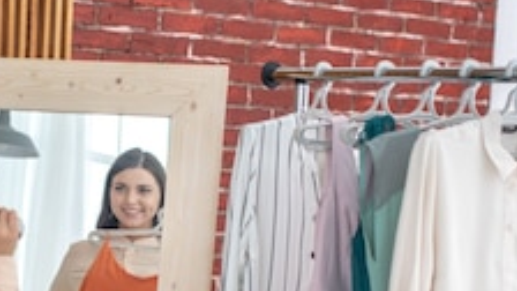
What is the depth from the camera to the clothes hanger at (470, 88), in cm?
272.9
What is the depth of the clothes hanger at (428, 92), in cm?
293.6
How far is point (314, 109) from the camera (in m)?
2.953
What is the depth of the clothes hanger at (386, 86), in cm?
290.2
